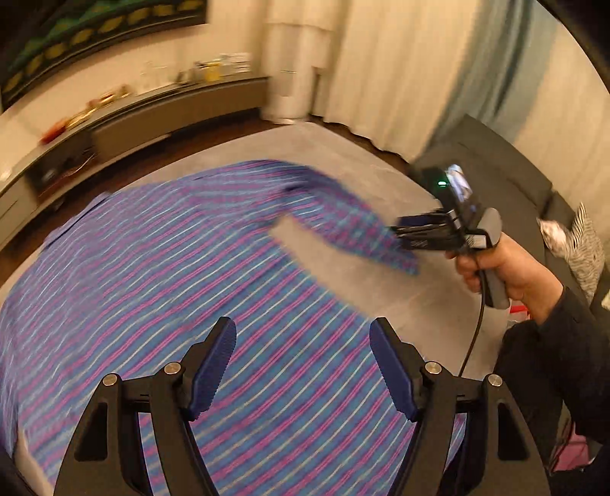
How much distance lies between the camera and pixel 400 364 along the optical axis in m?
0.071

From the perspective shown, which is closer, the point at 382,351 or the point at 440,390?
the point at 440,390

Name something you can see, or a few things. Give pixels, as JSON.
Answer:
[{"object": "plaid shirt", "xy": [160, 267]}]

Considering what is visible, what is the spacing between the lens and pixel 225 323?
0.096m

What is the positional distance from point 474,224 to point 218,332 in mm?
231

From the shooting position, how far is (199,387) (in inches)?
2.46

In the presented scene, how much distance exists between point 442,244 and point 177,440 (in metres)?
0.251

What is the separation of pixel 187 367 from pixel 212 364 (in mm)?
11

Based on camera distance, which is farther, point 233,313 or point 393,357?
point 233,313

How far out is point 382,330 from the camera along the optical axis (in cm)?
9.2

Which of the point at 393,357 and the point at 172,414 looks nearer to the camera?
the point at 172,414

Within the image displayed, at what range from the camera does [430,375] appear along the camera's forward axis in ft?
0.201

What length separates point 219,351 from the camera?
85 mm

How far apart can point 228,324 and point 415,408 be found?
81 millimetres

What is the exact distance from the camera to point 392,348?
0.079 m

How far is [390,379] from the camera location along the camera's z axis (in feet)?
0.252

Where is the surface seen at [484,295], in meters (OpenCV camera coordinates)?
(0.204, 0.039, 0.198)

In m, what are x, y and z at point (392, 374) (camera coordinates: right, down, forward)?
(0.034, 0.043, 0.076)
